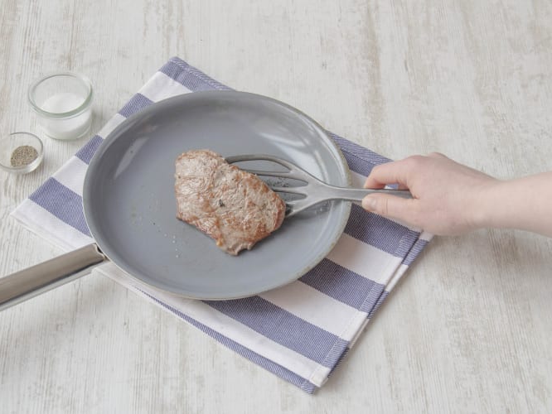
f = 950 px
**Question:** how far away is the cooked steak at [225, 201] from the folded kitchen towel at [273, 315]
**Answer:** 0.123 m.

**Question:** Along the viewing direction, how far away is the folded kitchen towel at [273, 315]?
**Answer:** 0.928 m.

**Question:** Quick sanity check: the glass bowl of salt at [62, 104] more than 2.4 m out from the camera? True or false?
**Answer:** False.

